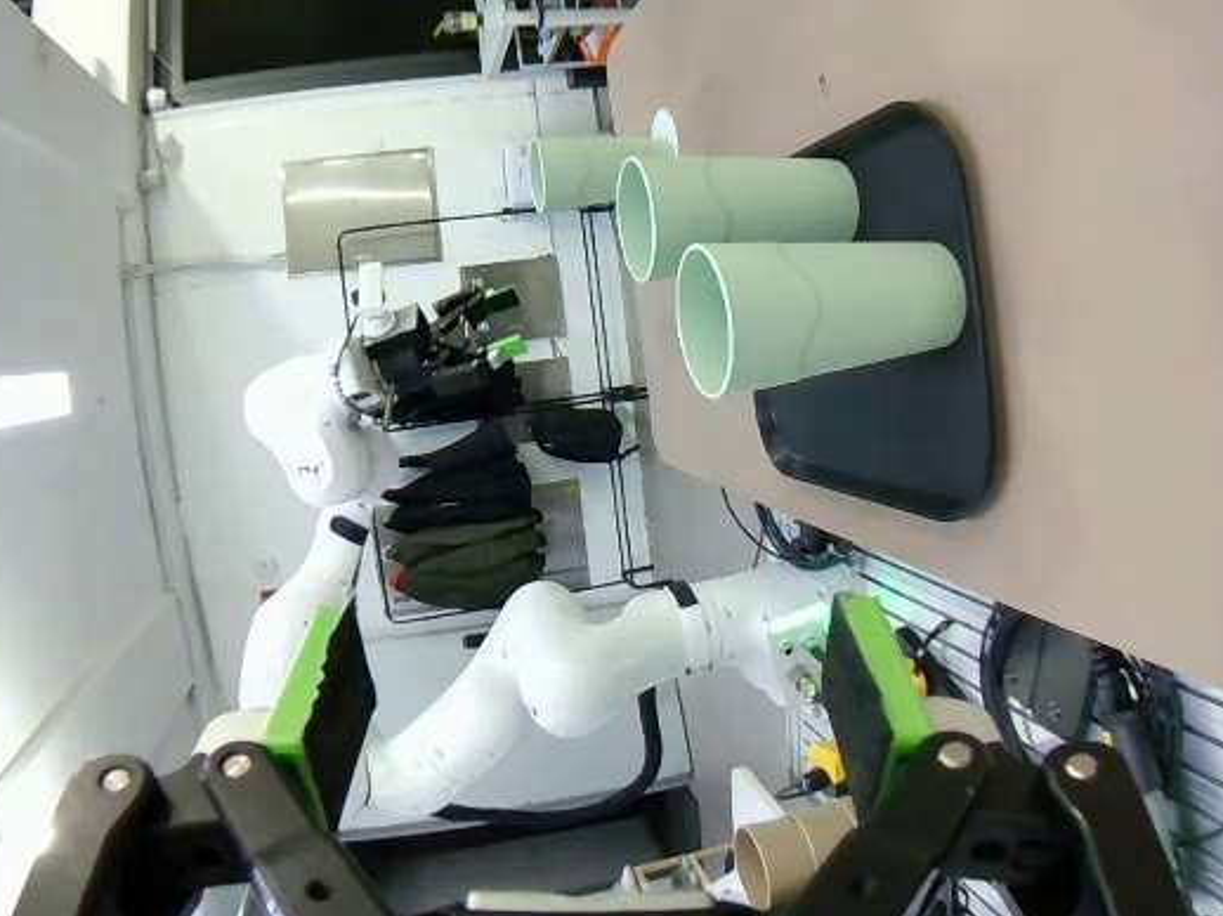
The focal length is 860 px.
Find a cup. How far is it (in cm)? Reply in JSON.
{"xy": [770, 315], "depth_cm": 43.4}
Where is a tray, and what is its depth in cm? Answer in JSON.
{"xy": [896, 433], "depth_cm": 57.4}
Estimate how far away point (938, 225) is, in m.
0.49
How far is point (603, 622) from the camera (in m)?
0.95
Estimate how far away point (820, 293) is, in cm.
44.2
